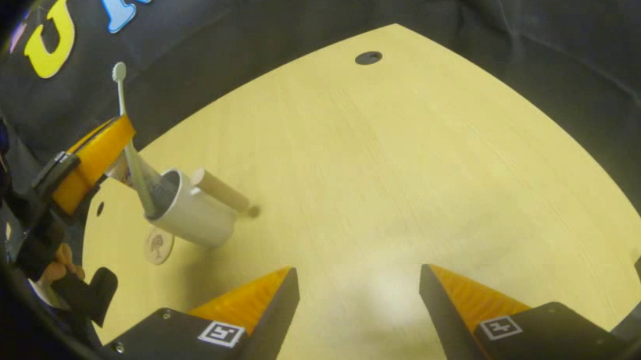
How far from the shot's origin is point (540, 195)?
0.185m

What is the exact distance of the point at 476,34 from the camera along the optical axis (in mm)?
440

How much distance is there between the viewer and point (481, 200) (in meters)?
0.215

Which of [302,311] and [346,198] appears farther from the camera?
[346,198]

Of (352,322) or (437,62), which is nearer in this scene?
(352,322)

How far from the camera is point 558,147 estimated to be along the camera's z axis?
0.647ft

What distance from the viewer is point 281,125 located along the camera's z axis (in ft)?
1.321

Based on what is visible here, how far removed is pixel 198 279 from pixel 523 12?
2.614 feet

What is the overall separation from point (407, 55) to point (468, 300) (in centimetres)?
46.9

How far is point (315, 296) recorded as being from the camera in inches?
8.97

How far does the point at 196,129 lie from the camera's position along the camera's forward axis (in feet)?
1.719

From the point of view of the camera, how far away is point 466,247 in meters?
0.198

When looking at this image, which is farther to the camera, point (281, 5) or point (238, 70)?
point (238, 70)

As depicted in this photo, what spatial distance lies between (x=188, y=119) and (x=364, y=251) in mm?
591

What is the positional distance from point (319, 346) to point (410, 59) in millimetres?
510

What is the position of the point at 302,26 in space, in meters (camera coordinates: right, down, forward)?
(-0.059, -0.432, 0.515)

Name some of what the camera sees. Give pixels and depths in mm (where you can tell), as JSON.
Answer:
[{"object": "white cup", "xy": [195, 219], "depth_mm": 258}, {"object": "pale toothpaste tube", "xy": [223, 191], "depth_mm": 255}, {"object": "light wooden desktop", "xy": [417, 173], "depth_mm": 262}, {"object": "toothbrush", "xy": [124, 111]}, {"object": "small round coaster", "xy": [158, 245], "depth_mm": 357}]

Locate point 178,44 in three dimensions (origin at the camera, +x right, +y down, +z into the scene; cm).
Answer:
(-36.9, -36.3, 45.7)
